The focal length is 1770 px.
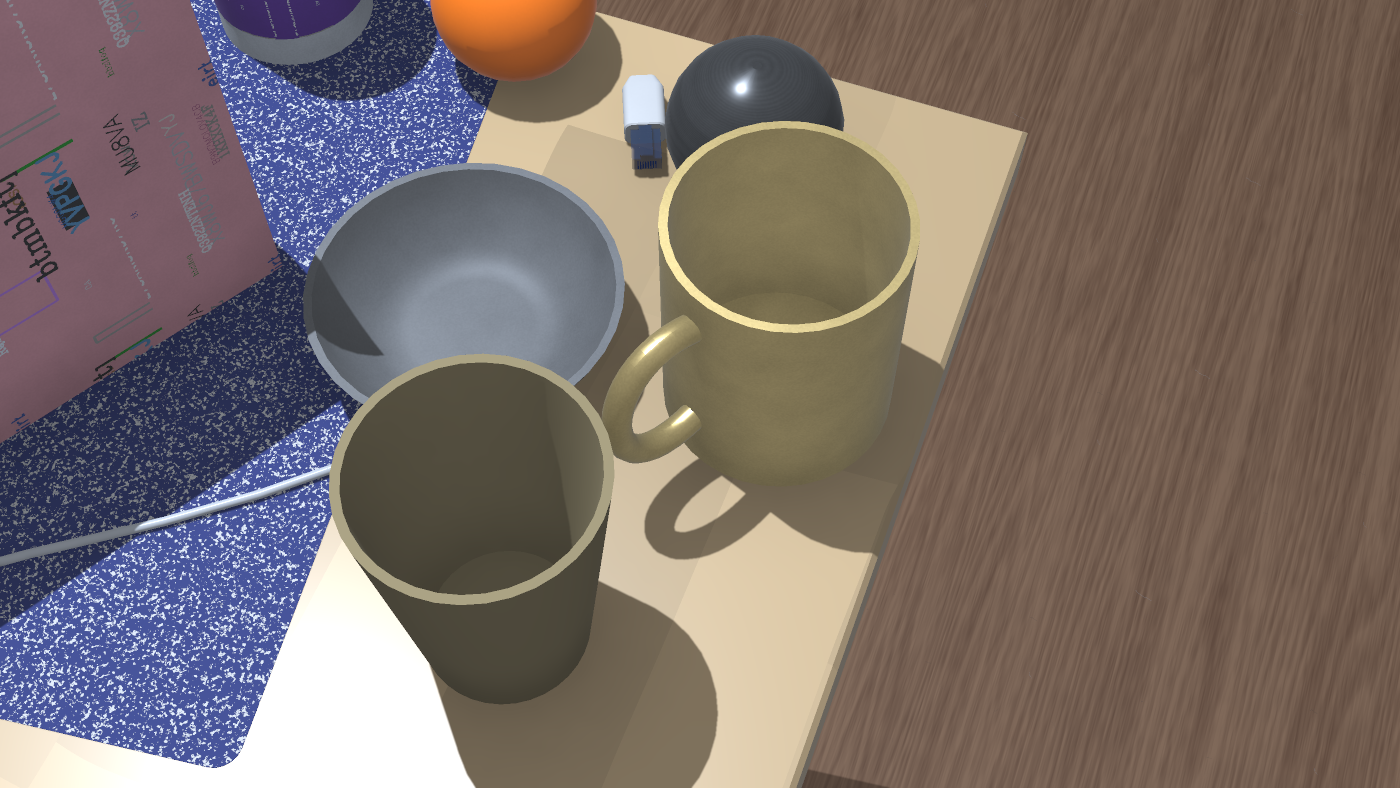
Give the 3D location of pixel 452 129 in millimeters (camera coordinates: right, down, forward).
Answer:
(-98, -105, 700)

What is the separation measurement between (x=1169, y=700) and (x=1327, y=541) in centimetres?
23.2

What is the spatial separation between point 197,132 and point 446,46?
0.139m

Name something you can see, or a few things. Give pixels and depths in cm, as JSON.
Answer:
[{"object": "mug", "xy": [776, 262], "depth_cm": 63.9}, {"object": "bowl", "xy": [462, 277], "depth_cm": 65.9}]

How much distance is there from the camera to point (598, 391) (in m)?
0.638

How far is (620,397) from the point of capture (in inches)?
21.67

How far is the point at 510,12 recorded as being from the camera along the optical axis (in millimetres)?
666

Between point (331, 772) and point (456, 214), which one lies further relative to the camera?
point (456, 214)

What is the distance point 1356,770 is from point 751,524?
1.125 metres

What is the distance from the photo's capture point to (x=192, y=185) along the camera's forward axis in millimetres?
602

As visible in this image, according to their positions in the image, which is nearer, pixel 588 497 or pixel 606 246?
pixel 588 497

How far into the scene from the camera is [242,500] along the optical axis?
61.2 centimetres

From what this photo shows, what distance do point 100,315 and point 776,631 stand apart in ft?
0.849

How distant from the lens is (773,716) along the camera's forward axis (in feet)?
1.885

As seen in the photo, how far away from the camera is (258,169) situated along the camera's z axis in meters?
0.690

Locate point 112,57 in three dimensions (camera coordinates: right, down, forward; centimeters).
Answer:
(-17.9, -10.3, 53.9)

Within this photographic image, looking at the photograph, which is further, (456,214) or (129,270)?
(456,214)

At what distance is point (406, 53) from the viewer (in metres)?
0.721
